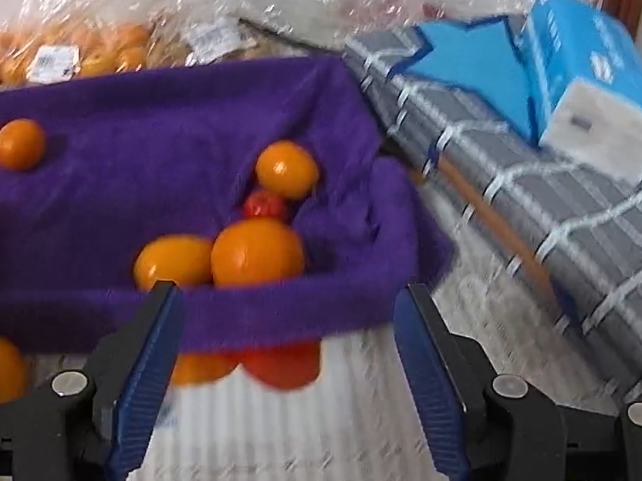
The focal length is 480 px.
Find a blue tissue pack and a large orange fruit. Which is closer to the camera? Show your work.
Blue tissue pack: at (599, 109), depth ≈ 24.0 cm
Large orange fruit: at (286, 167), depth ≈ 26.7 cm
Depths: 24.0 < 26.7
Answer: blue tissue pack
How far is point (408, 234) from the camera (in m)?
0.22
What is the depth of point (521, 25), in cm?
38.1
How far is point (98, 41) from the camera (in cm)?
39.8
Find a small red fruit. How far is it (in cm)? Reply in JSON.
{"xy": [265, 202], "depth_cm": 25.5}
